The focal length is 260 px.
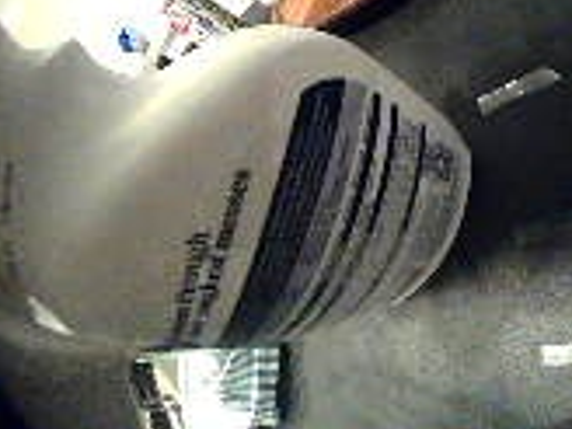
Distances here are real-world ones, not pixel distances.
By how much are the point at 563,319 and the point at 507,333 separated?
0.088 feet

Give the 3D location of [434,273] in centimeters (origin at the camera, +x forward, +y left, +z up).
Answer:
(12.7, -7.3, -3.6)

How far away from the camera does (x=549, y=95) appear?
0.239ft

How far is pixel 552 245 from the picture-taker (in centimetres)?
7.8

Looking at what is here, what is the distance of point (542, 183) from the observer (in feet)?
0.264

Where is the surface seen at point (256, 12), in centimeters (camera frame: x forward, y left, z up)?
(50.9, 10.8, 44.4)

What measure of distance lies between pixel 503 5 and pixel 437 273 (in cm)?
17.4

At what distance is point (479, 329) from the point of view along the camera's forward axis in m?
0.106

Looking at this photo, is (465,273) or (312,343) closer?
(465,273)

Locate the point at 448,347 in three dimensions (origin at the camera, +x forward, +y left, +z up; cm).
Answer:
(11.9, -7.3, -7.6)

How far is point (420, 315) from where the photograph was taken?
133 millimetres

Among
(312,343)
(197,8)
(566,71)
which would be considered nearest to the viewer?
(566,71)

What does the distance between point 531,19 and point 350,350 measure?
0.241 meters

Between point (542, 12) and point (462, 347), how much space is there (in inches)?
7.75

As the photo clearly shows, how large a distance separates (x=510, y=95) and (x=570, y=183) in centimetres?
5.7

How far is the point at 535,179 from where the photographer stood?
0.083m

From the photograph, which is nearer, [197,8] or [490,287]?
[490,287]

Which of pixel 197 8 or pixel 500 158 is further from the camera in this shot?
pixel 197 8

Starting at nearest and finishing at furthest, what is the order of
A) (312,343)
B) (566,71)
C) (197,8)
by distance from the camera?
(566,71) < (312,343) < (197,8)

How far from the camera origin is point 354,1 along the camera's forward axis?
0.151 meters

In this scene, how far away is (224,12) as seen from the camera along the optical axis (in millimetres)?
384

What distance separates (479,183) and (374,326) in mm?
106

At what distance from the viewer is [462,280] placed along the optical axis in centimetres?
11.5
